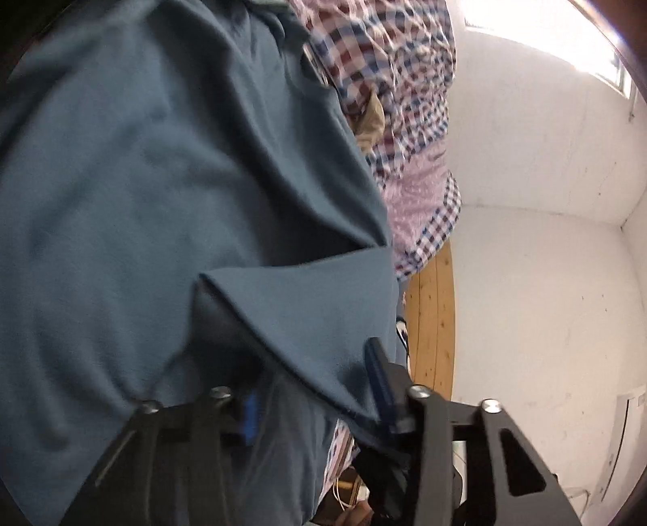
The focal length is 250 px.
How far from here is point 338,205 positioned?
0.198 meters

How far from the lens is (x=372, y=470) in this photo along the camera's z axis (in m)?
0.078

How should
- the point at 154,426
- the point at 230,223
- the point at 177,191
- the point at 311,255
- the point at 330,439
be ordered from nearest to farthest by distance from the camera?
the point at 154,426 < the point at 177,191 < the point at 230,223 < the point at 311,255 < the point at 330,439

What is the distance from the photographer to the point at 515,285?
1096 millimetres

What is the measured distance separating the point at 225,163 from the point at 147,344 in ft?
0.335

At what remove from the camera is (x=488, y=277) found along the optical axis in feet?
3.827

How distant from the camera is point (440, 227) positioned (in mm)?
793

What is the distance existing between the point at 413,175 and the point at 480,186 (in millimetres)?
911

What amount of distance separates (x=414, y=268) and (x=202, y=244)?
0.831 meters

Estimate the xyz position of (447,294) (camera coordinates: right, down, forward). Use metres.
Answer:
(0.666, 0.070, 1.163)

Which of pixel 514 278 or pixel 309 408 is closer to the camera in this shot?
pixel 309 408

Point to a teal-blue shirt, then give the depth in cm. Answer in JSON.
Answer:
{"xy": [161, 202], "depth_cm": 9.0}

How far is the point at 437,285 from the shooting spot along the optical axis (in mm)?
1196

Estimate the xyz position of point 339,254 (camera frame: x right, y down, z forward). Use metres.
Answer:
(0.018, -0.023, 0.210)

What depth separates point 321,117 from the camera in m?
0.197

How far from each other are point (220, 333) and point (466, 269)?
142.1cm

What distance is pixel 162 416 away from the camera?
62mm

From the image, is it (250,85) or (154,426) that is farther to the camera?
(250,85)
